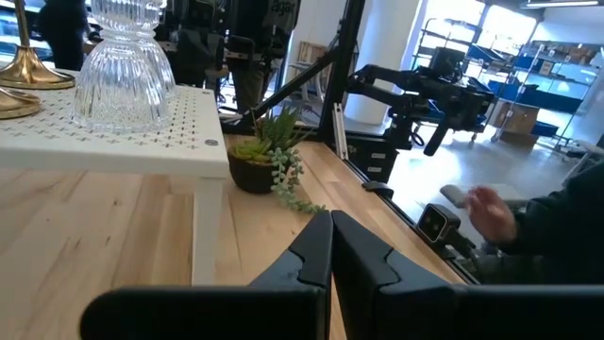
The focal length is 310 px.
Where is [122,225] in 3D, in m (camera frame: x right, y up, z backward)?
(-0.219, -0.062, -0.367)

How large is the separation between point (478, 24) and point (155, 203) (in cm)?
545.8

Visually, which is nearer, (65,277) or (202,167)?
(202,167)

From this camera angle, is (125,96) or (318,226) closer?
(318,226)

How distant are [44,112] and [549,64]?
229.98 inches

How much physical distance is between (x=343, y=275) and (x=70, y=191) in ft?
1.50

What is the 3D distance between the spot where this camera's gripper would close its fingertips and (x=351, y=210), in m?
0.42

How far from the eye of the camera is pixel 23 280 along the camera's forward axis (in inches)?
10.75

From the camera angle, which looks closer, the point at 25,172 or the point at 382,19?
the point at 25,172

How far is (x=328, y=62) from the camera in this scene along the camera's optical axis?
0.75 meters

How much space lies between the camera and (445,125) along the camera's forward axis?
2.526ft

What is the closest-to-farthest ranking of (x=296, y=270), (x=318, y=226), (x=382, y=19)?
(x=296, y=270) → (x=318, y=226) → (x=382, y=19)

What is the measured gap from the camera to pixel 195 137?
238 millimetres

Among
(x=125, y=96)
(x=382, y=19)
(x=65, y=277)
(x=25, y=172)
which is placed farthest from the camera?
(x=382, y=19)

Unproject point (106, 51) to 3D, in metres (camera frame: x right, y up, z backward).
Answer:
(-0.140, 0.086, -0.214)

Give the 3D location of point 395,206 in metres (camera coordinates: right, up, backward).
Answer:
(0.168, -0.059, -0.558)

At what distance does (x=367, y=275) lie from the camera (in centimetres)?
6.4

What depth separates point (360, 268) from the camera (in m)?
0.07

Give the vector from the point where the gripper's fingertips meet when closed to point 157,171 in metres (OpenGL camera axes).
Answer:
(-0.103, 0.021, -0.083)

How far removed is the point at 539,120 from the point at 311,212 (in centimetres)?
540.8

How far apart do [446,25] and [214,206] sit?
5222 millimetres

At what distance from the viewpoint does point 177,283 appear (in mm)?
305

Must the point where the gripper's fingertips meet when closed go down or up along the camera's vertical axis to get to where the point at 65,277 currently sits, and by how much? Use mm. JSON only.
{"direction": "down", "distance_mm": 78}

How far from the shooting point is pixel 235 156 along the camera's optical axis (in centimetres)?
46.9

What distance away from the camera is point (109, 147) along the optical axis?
0.19 meters

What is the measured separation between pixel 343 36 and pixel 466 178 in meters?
3.02

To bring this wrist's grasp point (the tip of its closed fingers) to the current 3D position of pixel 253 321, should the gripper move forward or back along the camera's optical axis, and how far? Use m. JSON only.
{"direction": "back", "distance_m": 0.073}
